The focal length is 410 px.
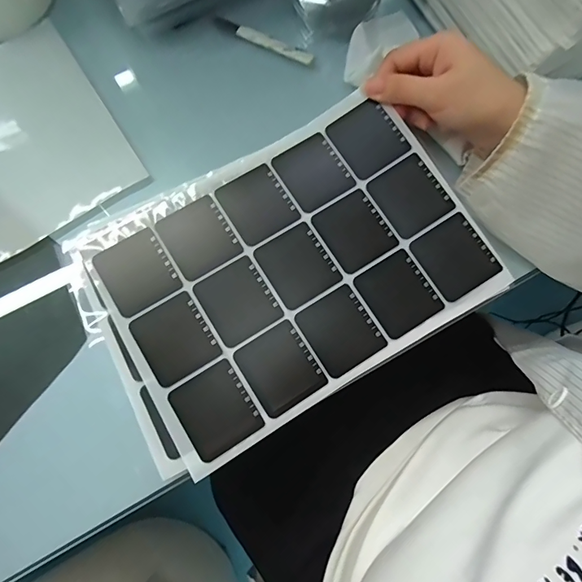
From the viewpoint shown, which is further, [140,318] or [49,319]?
[49,319]

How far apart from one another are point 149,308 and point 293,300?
0.107m

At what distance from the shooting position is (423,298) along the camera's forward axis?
307 millimetres

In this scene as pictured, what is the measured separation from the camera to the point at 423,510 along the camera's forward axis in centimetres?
27.4

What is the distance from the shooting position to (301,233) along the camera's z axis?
317mm

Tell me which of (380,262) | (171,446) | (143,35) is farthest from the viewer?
(143,35)

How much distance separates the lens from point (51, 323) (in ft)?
1.342

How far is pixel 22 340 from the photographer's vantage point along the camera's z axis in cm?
39.9

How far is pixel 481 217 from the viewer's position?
32.8 centimetres

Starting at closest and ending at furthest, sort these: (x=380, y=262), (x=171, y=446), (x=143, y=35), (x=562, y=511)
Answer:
(x=562, y=511)
(x=171, y=446)
(x=380, y=262)
(x=143, y=35)

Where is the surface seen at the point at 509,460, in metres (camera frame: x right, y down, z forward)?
(0.139, 0.108, 0.257)

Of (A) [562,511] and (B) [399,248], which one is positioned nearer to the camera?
(A) [562,511]

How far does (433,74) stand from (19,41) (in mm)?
373

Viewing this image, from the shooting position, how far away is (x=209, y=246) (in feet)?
1.023

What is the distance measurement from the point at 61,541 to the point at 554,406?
19.90 inches

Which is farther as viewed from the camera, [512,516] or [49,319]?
[49,319]

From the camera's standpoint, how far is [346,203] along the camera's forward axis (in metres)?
0.323

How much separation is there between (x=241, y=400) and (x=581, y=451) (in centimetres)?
20.8

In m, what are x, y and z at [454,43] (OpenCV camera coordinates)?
(0.119, -0.181, 0.298)

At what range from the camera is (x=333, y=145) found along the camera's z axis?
33.2cm

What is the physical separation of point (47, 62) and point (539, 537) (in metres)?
0.514

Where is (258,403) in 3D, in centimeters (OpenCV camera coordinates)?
(-2.3, 7.9, 28.6)

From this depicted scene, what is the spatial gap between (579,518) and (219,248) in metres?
0.272
